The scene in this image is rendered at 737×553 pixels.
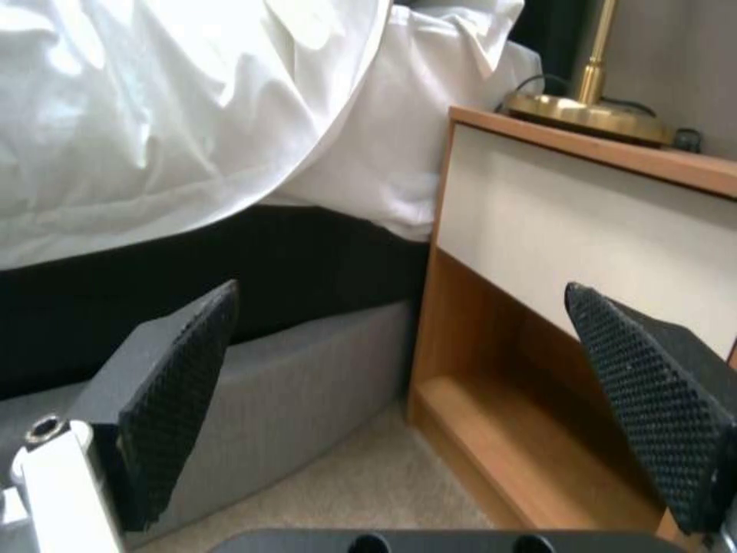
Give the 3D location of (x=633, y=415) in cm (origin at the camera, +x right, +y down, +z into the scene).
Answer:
(6.6, 2.6, 9.1)

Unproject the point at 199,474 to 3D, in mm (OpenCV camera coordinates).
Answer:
(-228, 201, 502)

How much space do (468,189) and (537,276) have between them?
13.8 centimetres

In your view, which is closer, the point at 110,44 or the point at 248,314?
the point at 110,44

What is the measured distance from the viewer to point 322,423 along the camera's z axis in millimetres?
624

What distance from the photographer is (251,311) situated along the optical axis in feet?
1.655

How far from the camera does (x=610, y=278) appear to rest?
39.9cm

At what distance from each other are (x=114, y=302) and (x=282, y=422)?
0.255 meters

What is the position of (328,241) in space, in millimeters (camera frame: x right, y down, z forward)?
(-57, -37, 533)

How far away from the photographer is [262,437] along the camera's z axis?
0.543m

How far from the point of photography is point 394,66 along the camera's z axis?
485 millimetres

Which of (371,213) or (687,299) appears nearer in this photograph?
(687,299)

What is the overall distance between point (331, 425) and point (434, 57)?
0.464 metres

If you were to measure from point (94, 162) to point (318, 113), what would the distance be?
204 mm

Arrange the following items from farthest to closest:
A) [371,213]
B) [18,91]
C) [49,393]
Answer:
[371,213] > [49,393] > [18,91]

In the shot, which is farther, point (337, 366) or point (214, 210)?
point (337, 366)

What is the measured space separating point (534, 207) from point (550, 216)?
0.022 metres

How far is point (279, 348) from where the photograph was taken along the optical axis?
529mm

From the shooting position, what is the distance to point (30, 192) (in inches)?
12.23

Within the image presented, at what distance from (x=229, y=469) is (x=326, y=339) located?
19.4 cm

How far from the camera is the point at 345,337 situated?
59.4 cm

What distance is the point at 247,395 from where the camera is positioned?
502 mm

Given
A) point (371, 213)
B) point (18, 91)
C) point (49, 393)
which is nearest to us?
point (18, 91)
